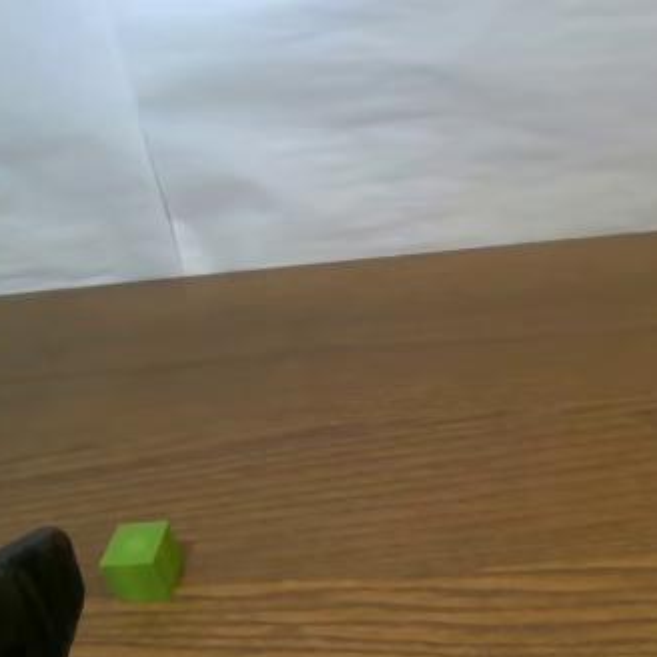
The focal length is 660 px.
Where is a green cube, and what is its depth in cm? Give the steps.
Location: (141, 557)
Edges: (101, 561), (183, 561)
Span in pixels = 183 − 101 = 82 px
Physical span ≈ 3.9 cm
Distance = focal length × physical span / span in pixels = 660 × 3.9 / 82 = 31.4 cm
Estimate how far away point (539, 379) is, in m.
0.440
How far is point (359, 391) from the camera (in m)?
0.454
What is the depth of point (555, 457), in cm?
37.3
